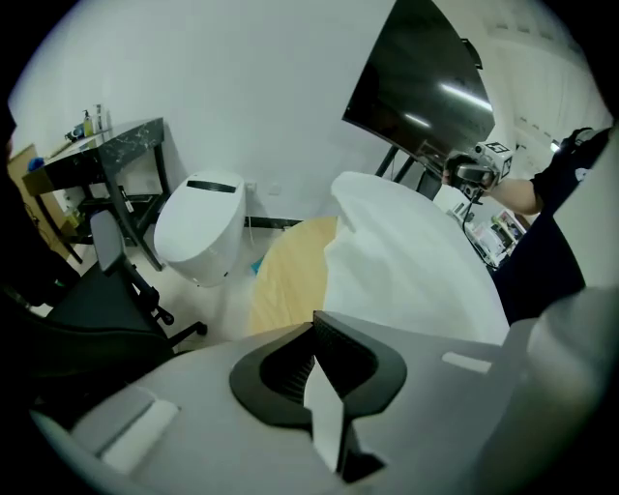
the surface at x=290, y=189 farther than the surface at x=178, y=218 by (centimeters):
55.4
the surface at x=254, y=247 camera distance (centimeters):
111.8
viewer distance to the surface at x=250, y=179 (centimeters):
94.4
additional distance the surface at x=353, y=145 beyond the surface at x=195, y=172 (centimeters):
15.2
